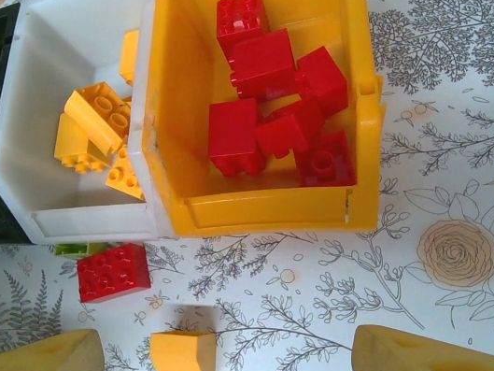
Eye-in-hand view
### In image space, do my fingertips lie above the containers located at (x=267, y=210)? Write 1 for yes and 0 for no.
0.

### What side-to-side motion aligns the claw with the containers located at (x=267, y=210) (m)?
Right 0.025 m.

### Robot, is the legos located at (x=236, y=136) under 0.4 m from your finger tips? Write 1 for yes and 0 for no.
1

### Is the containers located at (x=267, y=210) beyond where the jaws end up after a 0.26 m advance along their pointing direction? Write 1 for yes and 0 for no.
0

